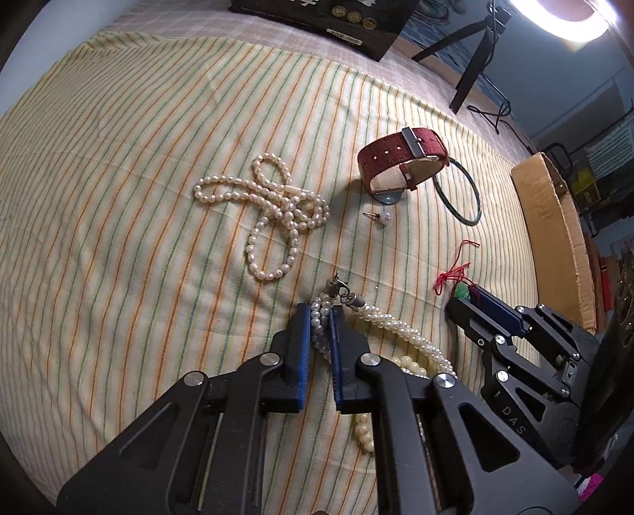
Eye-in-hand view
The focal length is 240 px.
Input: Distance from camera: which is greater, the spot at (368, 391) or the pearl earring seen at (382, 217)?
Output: pearl earring seen at (382, 217)
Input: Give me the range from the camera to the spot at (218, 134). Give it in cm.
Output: 12.8
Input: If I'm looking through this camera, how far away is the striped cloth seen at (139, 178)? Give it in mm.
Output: 104
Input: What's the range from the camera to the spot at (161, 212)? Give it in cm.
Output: 10.5
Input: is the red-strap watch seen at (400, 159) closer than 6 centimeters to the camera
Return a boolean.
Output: false
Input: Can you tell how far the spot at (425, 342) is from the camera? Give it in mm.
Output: 128
